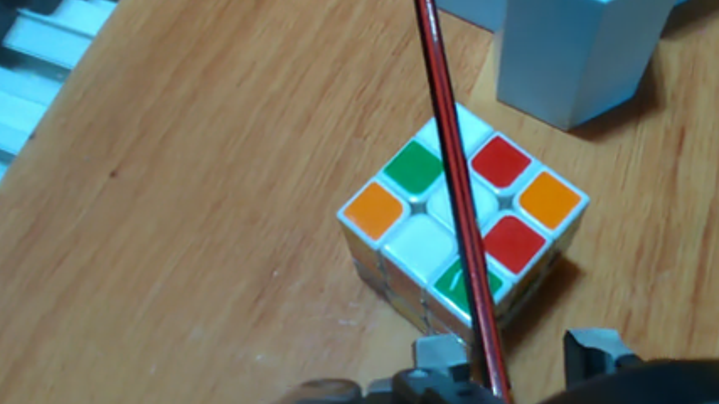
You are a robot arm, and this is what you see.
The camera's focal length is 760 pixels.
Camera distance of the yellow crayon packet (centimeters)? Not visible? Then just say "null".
null
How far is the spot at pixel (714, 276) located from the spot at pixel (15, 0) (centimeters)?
31.4 cm
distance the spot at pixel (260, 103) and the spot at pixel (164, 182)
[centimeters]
5.1 cm
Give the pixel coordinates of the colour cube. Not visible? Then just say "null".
(420, 243)
